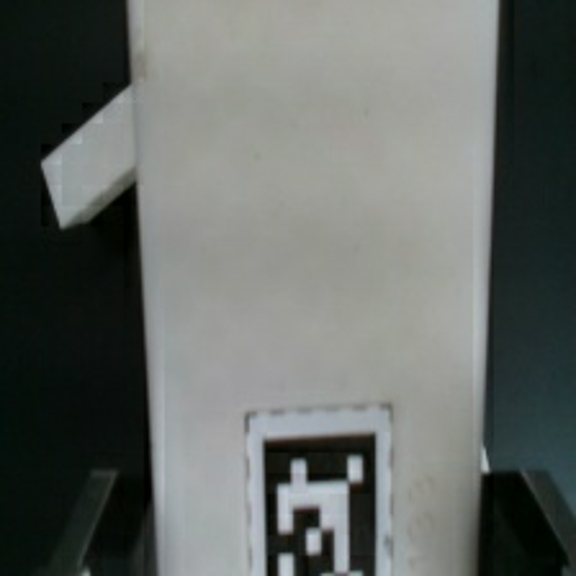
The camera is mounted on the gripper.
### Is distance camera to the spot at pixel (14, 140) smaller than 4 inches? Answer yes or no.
No

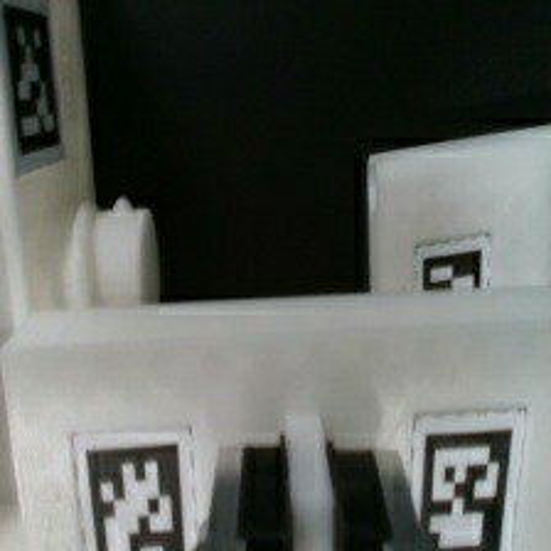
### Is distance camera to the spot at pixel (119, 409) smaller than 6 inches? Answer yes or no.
Yes

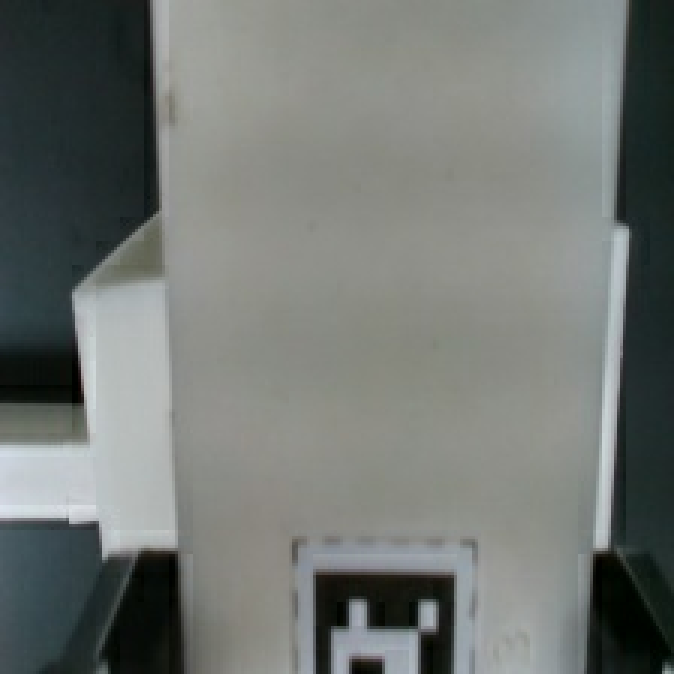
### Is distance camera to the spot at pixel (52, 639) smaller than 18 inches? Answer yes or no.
Yes

